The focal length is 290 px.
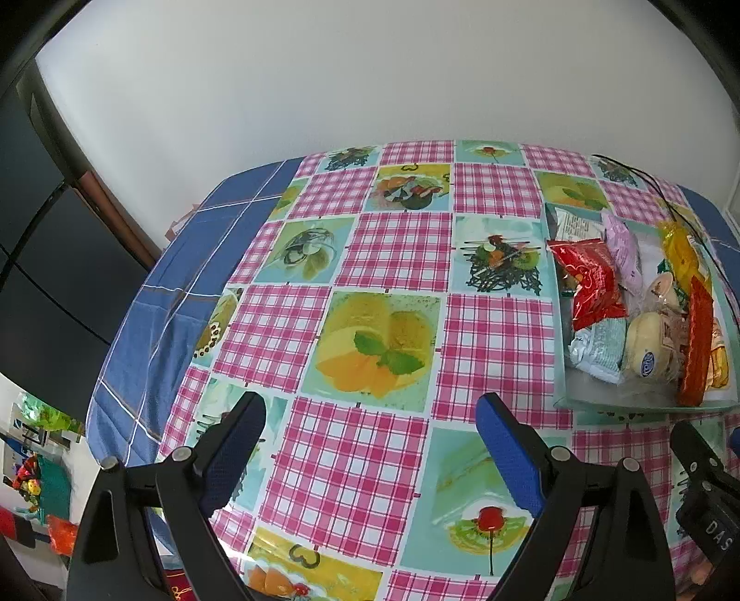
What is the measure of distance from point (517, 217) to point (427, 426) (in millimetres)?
266

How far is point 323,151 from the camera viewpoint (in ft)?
1.742

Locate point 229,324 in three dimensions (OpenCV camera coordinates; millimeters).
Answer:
(-173, 9, 322)

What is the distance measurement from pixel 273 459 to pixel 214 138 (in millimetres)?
760

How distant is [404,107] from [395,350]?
0.442 metres

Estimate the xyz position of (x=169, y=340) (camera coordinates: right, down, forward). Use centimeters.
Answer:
(-28.7, 3.2, 33.6)

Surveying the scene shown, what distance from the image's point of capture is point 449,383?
0.223 metres

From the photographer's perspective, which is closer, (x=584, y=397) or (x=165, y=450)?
(x=584, y=397)

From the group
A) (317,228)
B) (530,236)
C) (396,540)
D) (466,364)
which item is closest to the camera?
(396,540)

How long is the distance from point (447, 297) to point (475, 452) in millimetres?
147

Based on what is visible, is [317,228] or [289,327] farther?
[317,228]

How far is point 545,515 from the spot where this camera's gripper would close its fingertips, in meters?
0.096

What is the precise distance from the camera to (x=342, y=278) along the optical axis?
31.2 centimetres

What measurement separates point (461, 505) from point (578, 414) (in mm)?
121

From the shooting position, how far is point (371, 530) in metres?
0.168

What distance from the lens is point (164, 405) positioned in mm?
279

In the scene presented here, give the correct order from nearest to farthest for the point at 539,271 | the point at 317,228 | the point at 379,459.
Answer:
the point at 379,459, the point at 539,271, the point at 317,228

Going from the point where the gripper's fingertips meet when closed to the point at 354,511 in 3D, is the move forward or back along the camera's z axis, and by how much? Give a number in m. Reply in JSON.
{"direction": "forward", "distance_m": 0.049}

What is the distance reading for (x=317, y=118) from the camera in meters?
0.472

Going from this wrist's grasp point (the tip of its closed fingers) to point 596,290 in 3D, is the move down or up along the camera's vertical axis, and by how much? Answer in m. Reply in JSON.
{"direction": "up", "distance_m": 0.056}

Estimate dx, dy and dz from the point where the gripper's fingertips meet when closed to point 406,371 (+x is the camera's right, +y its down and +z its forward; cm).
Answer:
(3.3, 1.1, 10.8)

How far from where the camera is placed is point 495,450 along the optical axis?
8.9cm

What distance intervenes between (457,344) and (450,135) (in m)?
0.407

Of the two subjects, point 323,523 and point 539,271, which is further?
point 539,271

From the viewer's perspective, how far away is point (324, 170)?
459mm

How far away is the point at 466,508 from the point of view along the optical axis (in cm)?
16.2

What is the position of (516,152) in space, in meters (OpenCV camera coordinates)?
(0.246, -0.275, 0.367)
